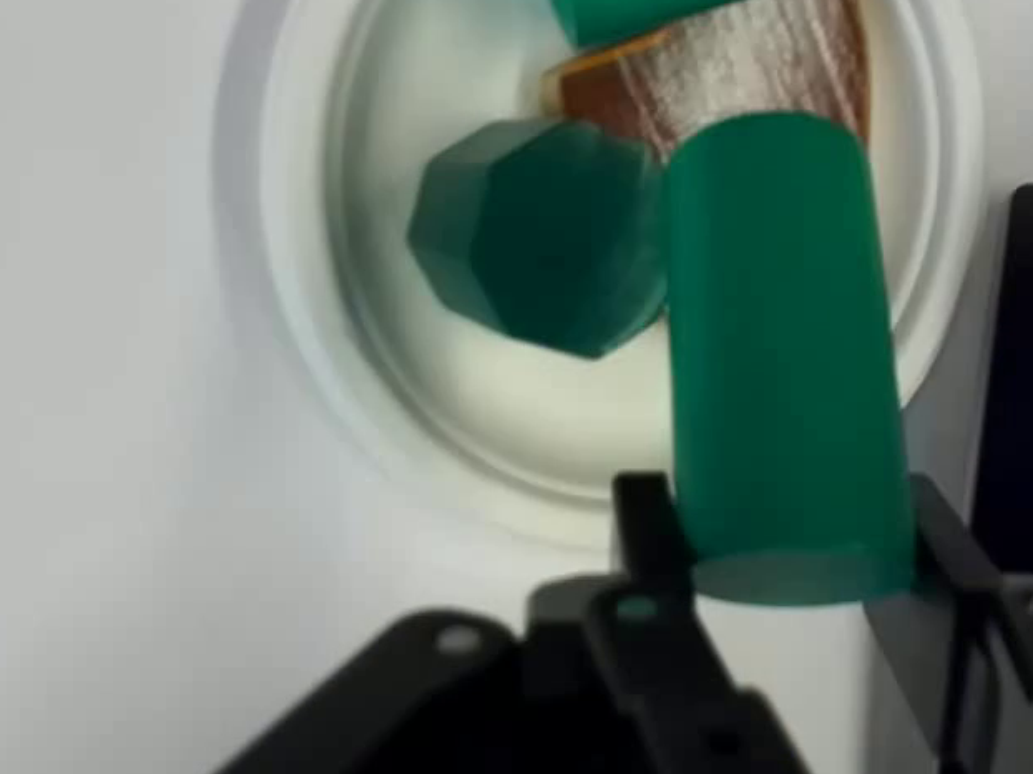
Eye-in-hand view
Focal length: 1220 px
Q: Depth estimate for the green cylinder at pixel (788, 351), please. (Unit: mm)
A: 152 mm
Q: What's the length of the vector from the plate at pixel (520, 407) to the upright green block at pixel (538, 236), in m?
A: 0.056 m
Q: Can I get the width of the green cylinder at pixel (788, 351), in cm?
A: 2.9 cm
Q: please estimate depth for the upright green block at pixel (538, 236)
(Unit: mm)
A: 199 mm
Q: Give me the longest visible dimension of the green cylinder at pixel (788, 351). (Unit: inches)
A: 2.6 in
